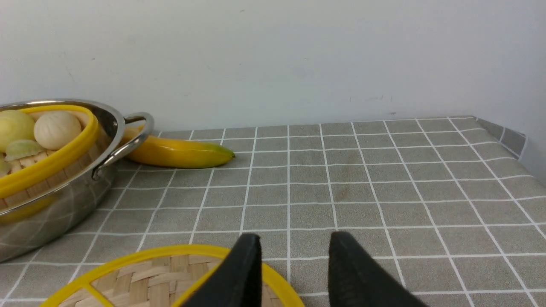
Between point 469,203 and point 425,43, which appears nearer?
point 469,203

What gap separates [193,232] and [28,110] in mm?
286

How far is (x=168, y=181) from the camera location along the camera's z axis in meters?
0.467

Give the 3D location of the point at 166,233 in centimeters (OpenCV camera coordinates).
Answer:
(-11.4, 7.2, 38.6)

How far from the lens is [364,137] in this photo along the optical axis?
0.542 metres

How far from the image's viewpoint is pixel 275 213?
403mm

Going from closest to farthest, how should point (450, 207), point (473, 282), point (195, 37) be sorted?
1. point (473, 282)
2. point (450, 207)
3. point (195, 37)

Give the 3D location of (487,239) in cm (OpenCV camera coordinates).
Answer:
(18.9, 7.3, 35.7)

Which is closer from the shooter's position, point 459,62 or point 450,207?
point 450,207

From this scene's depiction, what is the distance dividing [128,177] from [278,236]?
0.219 m

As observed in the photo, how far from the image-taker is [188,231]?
385 mm

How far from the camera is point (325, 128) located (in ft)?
1.872

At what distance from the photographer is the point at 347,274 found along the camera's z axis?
0.302 feet

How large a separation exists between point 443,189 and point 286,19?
28.7 centimetres

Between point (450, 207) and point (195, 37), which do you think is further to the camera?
point (195, 37)

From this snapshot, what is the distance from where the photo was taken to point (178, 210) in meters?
0.417

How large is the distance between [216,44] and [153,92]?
0.121 metres

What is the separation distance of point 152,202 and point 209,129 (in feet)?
0.596

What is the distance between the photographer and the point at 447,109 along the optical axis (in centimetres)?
57.8

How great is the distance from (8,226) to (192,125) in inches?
11.89

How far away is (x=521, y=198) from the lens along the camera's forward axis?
40.6 cm

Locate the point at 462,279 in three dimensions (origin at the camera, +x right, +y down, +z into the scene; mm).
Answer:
(148, 97, 319)

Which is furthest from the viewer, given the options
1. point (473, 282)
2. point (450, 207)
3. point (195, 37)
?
point (195, 37)
